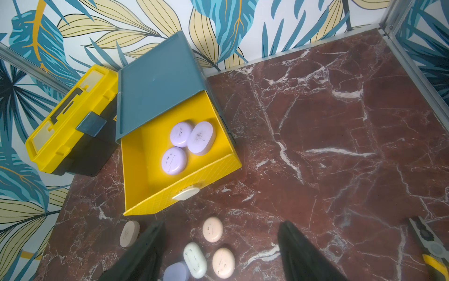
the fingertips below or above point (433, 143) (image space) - below
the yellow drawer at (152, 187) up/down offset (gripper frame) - 12.6 cm down
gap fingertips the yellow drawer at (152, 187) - 24.7 cm
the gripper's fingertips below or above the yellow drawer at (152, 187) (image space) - below
